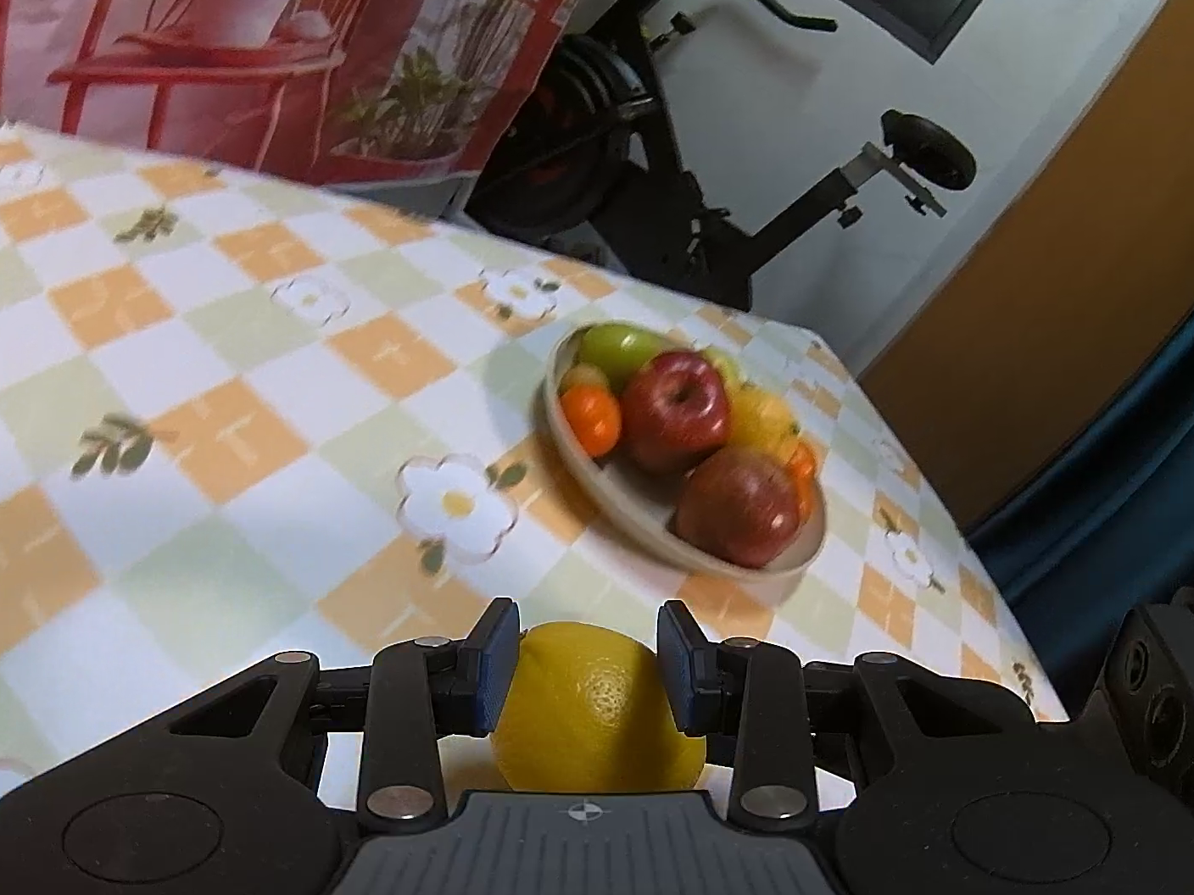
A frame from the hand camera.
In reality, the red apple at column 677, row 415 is 56 mm wide.
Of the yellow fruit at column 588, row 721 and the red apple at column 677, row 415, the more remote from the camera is the red apple.
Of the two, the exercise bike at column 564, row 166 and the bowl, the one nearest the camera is the bowl.
